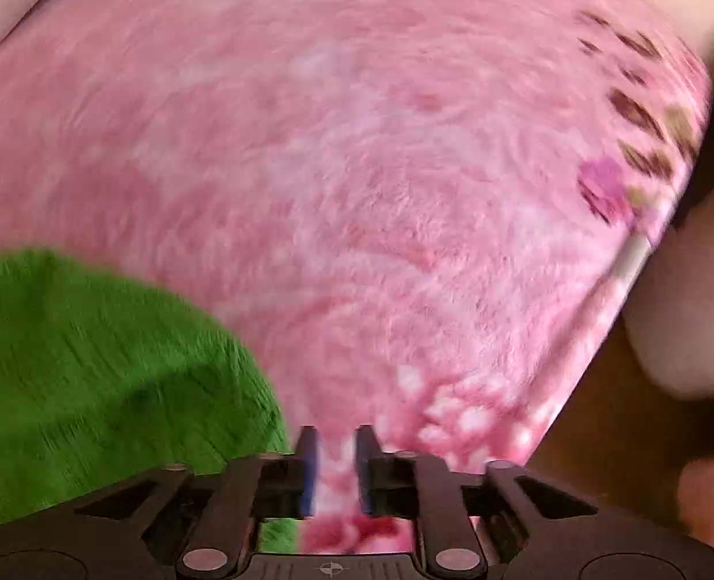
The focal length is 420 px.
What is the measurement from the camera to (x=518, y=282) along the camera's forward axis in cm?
26.8

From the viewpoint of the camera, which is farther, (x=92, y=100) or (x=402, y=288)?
(x=92, y=100)

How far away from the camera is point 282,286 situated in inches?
10.48

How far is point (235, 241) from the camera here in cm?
28.1

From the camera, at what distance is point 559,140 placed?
12.33 inches

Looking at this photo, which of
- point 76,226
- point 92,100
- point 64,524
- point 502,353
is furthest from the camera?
point 92,100

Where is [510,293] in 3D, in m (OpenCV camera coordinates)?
(0.099, 0.001, 0.265)

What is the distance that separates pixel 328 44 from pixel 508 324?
0.992 ft

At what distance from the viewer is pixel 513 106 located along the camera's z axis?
1.073 feet

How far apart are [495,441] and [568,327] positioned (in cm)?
9.3

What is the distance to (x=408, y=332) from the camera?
9.99 inches

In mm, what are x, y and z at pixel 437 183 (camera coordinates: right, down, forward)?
(57, -76, 296)

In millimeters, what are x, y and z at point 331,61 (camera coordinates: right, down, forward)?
(-19, -209, 354)

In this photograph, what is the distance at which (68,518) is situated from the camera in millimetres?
55

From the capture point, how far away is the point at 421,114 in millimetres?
323

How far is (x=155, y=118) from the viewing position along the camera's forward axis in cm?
34.0

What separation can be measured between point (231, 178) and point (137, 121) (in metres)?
0.136

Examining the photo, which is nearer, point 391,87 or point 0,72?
point 391,87

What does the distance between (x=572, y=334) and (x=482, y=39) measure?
0.973 ft

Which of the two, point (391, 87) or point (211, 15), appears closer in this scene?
point (391, 87)

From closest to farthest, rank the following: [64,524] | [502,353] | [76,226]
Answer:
[64,524], [502,353], [76,226]

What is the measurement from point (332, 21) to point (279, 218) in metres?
0.251

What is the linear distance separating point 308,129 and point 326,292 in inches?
5.54
